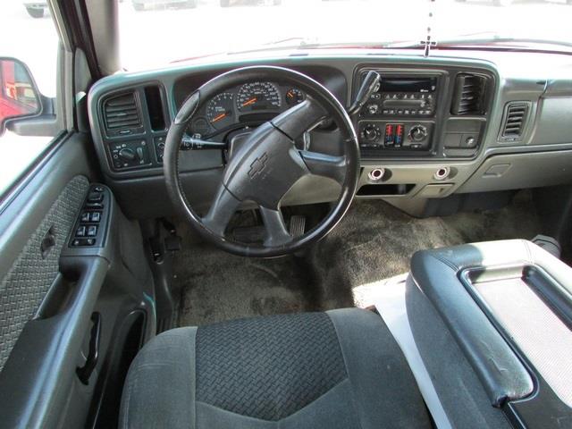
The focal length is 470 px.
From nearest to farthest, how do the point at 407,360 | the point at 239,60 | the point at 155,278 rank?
the point at 407,360, the point at 239,60, the point at 155,278

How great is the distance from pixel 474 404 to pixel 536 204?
189 cm

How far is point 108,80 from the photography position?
1557 mm

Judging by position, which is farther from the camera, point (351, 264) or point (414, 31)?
point (351, 264)

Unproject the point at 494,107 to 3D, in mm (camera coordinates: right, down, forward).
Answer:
(781, -400, 1752)

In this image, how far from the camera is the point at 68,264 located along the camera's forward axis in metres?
1.33

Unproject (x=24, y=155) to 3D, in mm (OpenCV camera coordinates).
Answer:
(-766, -174, 1371)

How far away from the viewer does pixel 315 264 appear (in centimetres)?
229

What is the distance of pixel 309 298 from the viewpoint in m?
2.17

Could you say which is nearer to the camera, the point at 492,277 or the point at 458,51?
the point at 492,277

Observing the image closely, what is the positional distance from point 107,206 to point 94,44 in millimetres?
558

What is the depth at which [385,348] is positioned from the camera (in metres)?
1.20

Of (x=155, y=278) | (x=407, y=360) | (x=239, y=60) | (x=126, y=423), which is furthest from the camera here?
(x=155, y=278)

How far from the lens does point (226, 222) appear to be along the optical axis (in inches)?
53.7

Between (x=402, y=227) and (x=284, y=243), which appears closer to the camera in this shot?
(x=284, y=243)

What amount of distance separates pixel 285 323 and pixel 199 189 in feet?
2.32

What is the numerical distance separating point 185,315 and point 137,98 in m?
0.99

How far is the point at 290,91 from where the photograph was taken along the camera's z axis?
1.60 metres

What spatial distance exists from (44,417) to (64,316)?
0.90ft

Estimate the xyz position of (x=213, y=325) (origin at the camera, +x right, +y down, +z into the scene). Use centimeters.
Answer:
(-20, 31, 130)

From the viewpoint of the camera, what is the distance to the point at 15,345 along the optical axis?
104 cm

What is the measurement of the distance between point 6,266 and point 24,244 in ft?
0.34

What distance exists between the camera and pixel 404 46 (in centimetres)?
175
